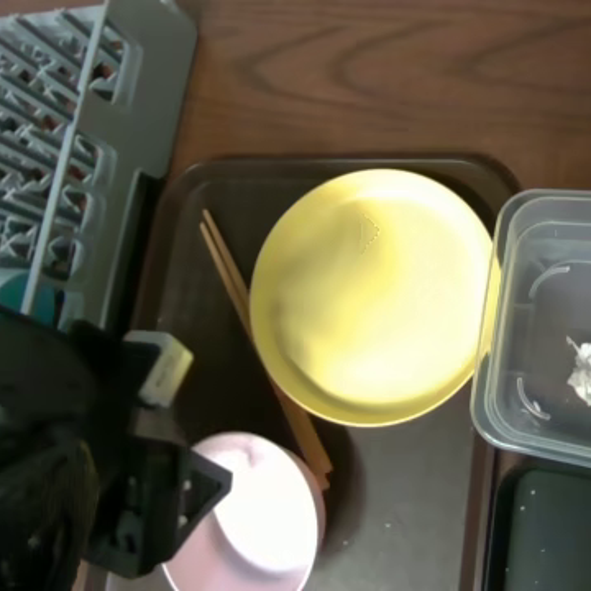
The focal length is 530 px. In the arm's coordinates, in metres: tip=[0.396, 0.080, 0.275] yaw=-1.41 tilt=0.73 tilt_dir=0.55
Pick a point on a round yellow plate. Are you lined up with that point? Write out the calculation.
Round yellow plate: pixel (368, 284)
Where the gripper would land, going straight down: (487, 441)
Gap right in the image ≈ -0.082 m
Gap up in the image ≈ 0.113 m
Image right, in the arm's axes = (cos(yaw), sin(yaw)) = (cos(-1.41), sin(-1.41)) = (0.160, -0.987)
Image up, in the arm's axes = (-sin(yaw), cos(yaw)) = (0.987, 0.160)
Move = gap right × image right + gap up × image up = -0.082 × (0.160, -0.987) + 0.113 × (0.987, 0.160) = (0.098, 0.099) m
New position = tip + move = (0.396, 0.080) + (0.098, 0.099) = (0.494, 0.179) m
Distance to move = √(0.098² + 0.099²) = 0.139 m
Lined up (within 0.02 m)? 0.139 ≥ 0.02, so no
